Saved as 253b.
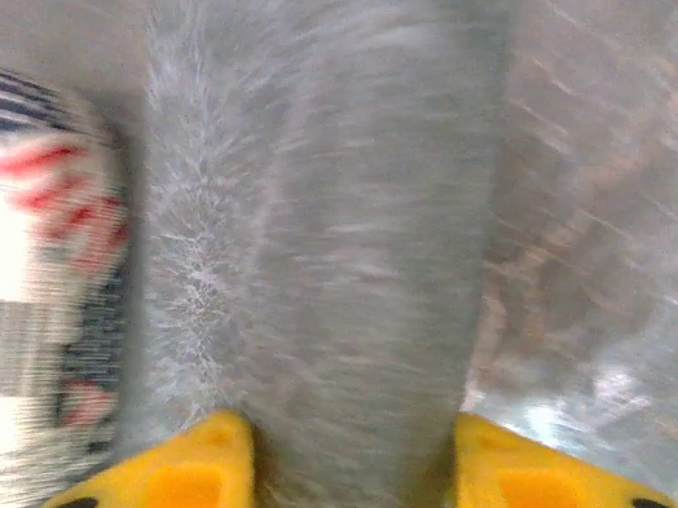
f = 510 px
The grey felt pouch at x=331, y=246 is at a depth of 87 mm.
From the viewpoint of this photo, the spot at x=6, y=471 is 122 mm away.
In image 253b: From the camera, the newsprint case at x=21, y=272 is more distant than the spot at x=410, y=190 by 24 mm.
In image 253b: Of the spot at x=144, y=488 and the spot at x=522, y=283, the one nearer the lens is the spot at x=144, y=488.
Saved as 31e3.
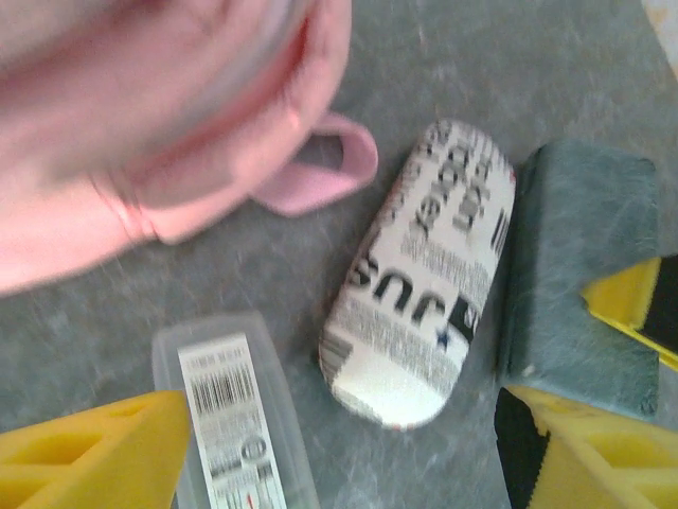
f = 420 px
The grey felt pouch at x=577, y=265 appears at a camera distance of 223 mm.
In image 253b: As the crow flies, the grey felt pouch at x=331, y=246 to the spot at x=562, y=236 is 55 mm.
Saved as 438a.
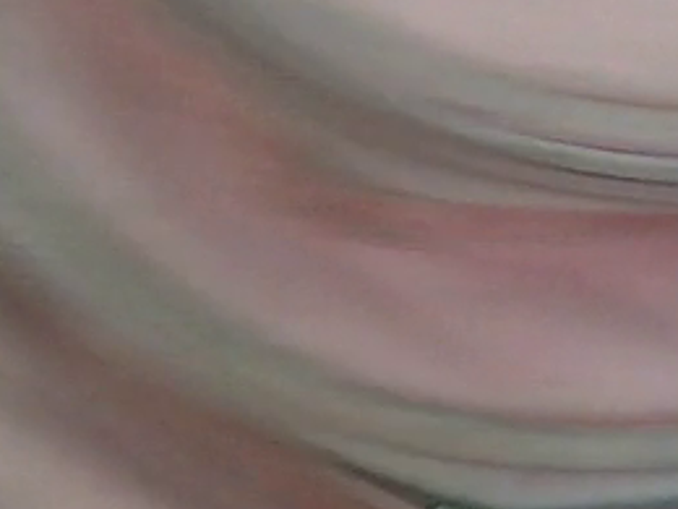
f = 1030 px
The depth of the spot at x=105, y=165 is 146 mm.
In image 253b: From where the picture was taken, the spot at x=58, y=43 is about 138 mm away.
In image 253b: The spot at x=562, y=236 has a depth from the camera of 109 mm.
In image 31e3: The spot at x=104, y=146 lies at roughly 99 mm from the camera.
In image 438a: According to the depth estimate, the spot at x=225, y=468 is 135 mm from the camera.
